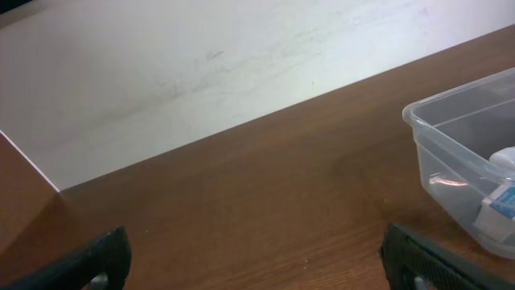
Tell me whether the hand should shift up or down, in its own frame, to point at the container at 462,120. Down.
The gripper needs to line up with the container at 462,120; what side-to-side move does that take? 0.220m to the right.
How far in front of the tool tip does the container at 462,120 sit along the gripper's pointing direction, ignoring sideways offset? 0.192m.
